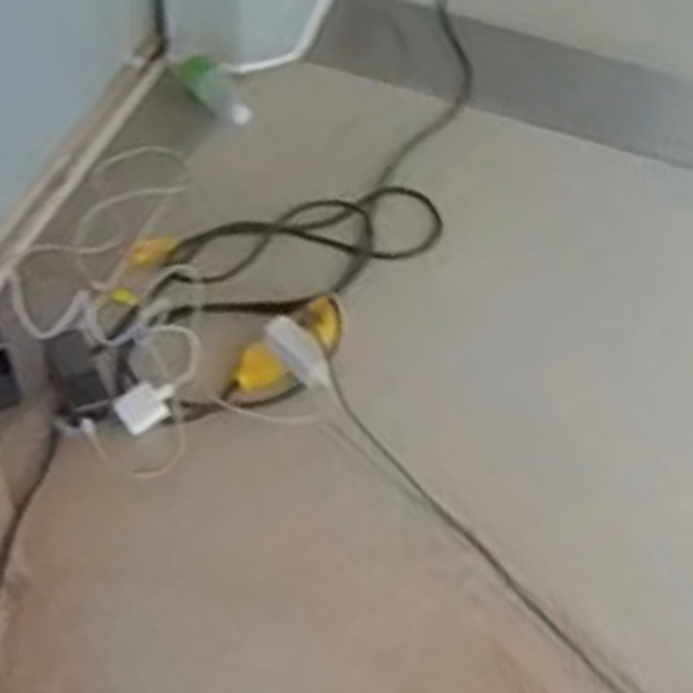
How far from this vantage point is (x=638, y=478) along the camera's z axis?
1.677 m

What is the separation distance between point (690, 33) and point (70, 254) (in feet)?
3.927

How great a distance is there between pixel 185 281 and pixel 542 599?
681mm

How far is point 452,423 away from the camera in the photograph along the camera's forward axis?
169.3cm

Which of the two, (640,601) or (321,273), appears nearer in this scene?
(640,601)

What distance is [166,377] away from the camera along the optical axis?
1.682 m

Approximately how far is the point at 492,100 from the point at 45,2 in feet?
2.584

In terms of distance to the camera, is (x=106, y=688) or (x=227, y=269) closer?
(x=106, y=688)

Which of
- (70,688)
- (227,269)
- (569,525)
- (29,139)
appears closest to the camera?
(70,688)

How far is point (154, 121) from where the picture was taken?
2.079m

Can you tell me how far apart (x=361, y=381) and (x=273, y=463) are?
0.173 metres

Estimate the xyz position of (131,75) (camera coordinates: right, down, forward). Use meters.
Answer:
(-0.360, -0.453, 2.024)

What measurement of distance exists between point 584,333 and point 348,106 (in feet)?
1.955

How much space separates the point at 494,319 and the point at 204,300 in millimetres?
424

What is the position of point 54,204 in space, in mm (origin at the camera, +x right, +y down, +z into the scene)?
(-446, -218, 1871)

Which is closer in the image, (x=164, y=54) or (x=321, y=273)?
(x=321, y=273)

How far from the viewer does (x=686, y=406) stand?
173.8cm

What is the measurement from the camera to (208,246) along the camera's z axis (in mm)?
1837

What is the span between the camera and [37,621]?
1488 mm

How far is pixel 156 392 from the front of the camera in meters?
1.671

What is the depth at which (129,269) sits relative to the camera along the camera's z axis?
1792mm

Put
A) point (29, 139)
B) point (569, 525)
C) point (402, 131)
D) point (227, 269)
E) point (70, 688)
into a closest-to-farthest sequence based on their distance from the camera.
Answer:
point (70, 688) < point (569, 525) < point (227, 269) < point (402, 131) < point (29, 139)

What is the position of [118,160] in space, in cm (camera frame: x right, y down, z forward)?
(-37.3, -30.5, 199.0)
